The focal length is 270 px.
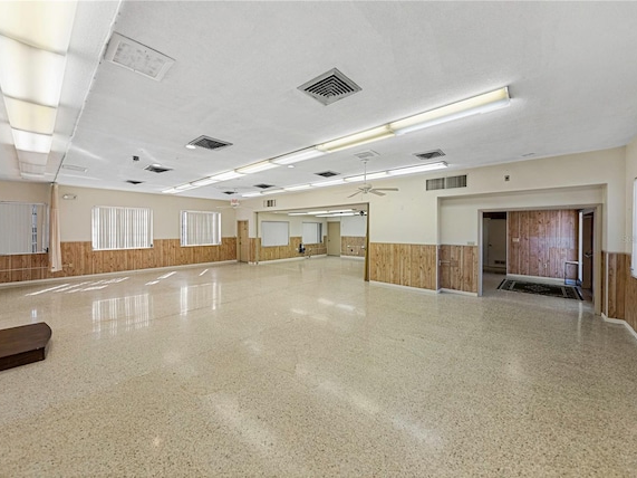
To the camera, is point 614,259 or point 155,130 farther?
point 614,259

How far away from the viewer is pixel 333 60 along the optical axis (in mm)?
2100

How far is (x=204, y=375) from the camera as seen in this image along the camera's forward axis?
2.65 m

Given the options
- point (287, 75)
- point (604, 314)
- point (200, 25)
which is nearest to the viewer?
point (200, 25)

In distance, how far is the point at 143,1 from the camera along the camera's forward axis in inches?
58.7

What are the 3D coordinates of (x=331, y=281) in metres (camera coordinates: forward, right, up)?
(7.75, 0.34, -1.24)

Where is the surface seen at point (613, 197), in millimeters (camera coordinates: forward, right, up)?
(4544, 4659, 663)

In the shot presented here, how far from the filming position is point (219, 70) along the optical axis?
7.15 feet

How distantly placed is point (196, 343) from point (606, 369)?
4659mm

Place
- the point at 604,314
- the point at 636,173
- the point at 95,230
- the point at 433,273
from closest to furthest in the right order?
1. the point at 636,173
2. the point at 604,314
3. the point at 433,273
4. the point at 95,230

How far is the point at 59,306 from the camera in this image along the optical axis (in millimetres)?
4878

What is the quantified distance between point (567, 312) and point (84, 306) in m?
9.01

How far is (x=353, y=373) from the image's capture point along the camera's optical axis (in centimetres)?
279

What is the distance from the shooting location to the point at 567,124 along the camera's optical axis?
3.53 meters

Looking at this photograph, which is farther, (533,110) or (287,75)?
(533,110)

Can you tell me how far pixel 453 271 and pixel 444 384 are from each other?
4.48 m

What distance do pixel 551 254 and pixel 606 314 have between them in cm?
394

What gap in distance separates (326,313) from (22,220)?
8.43m

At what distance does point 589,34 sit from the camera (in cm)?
191

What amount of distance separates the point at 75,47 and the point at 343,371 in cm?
346

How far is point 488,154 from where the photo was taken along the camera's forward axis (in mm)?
4820

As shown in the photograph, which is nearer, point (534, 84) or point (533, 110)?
point (534, 84)

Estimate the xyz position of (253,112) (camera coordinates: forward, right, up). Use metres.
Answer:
(2.97, -0.74, 1.42)
